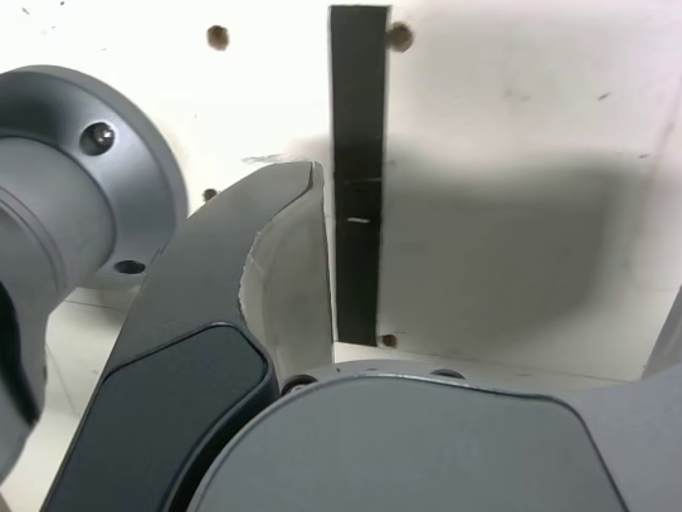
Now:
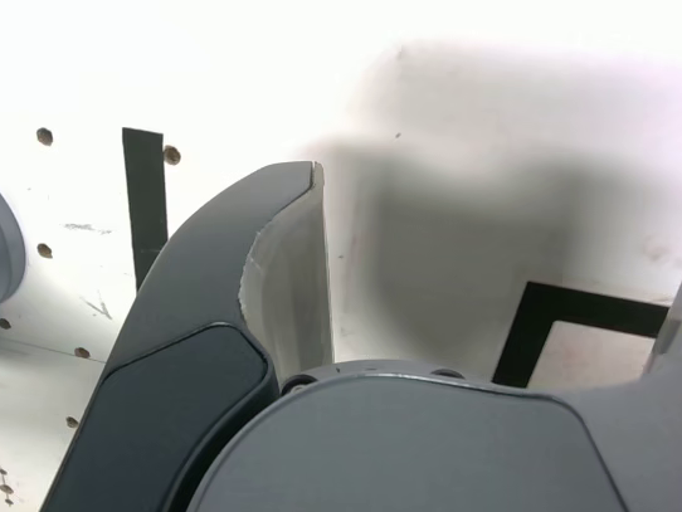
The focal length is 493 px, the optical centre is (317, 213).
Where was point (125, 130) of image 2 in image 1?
[333, 8]
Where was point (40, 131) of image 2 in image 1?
[212, 31]
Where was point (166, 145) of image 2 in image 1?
[393, 22]
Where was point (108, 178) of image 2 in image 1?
[305, 84]
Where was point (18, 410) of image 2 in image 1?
hidden
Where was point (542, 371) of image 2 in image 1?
out of view
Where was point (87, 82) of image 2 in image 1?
out of view
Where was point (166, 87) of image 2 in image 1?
out of view
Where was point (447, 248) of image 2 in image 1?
out of view
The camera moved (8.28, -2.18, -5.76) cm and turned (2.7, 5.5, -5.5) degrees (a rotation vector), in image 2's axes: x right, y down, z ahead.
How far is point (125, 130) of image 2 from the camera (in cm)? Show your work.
In image 1: (333, 8)
Lens distortion: small
Corrected for the turn = (333, 8) rotated by (-2.7, -5.5, 5.5) degrees = (304, 35)
Disparity in x = 304 - 125 = 179 px
Pixels from centre = 304 - 317 = -13 px
Depth = (focal length * move right - pixels from centre * move ahead) / disparity = (493 * 8.28 - (-13) * (-5.76)) / 179 = (4082.04 - 74.88) / 179 = 4007.16 / 179 = 22.4 cm
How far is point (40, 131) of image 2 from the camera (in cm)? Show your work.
In image 1: (212, 31)
Lens distortion: small
Corrected for the turn = (212, 31) rotated by (-2.7, -5.5, 5.5) degrees = (181, 42)
Disparity in x = 181 - 40 = 141 px
Pixels from centre = 181 - 317 = -136 px
Depth = (focal length * move right - pixels from centre * move ahead) / disparity = (493 * 8.28 - (-136) * (-5.76)) / 141 = (4082.04 - 783.36) / 141 = 3298.68 / 141 = 23.4 cm
